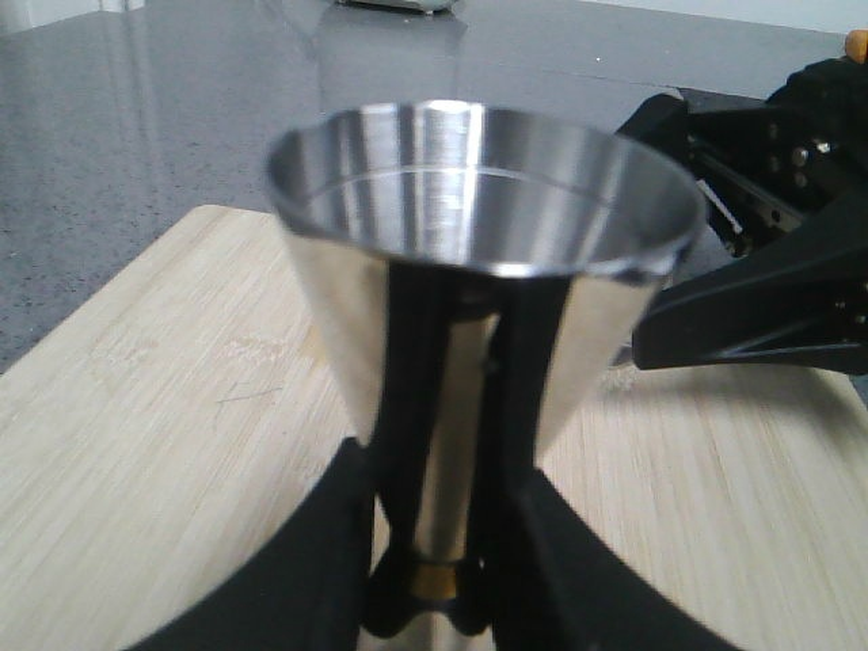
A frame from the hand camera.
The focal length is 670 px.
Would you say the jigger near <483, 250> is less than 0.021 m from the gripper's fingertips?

No.

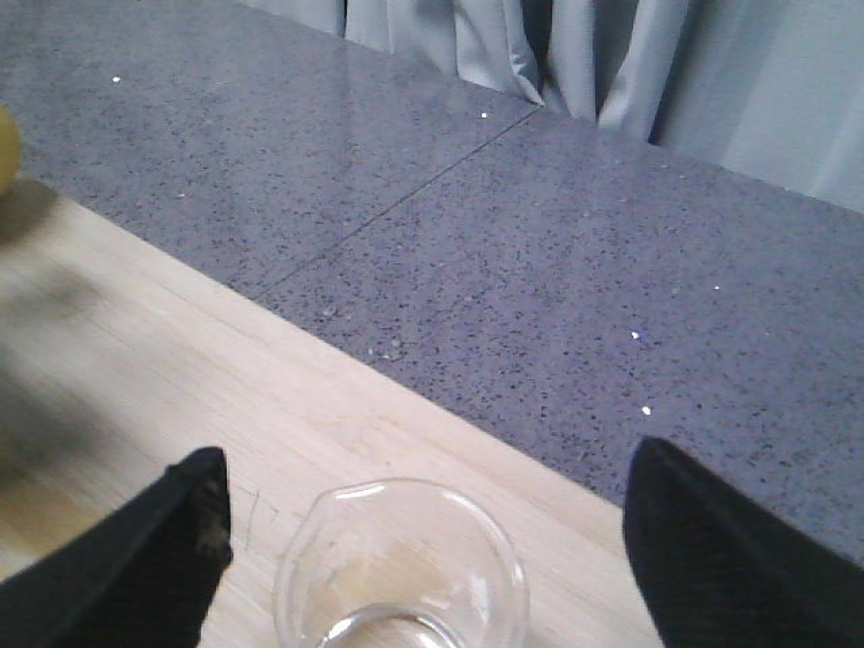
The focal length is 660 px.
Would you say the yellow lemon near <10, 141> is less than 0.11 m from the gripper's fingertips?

No.

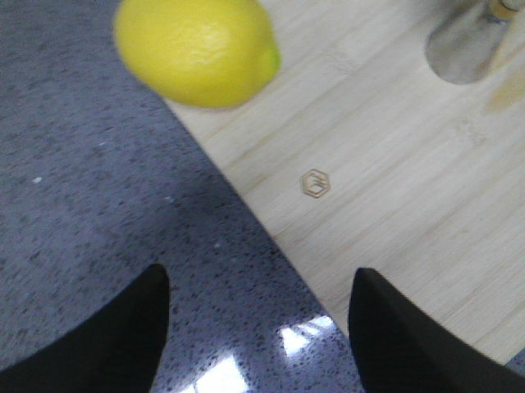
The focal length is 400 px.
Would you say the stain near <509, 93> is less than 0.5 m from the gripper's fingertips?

Yes.

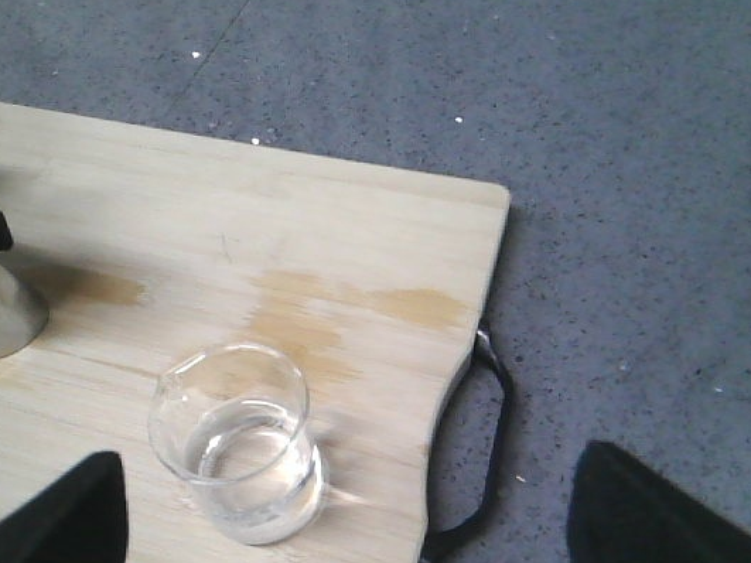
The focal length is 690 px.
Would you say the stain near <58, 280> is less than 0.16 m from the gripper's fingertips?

No.

